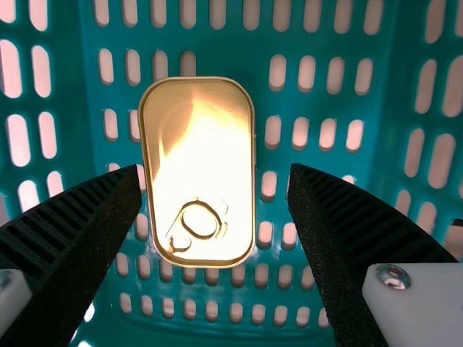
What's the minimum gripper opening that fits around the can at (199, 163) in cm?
5.8 centimetres
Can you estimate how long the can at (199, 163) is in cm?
10.3 centimetres
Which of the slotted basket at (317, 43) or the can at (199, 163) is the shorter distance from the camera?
the can
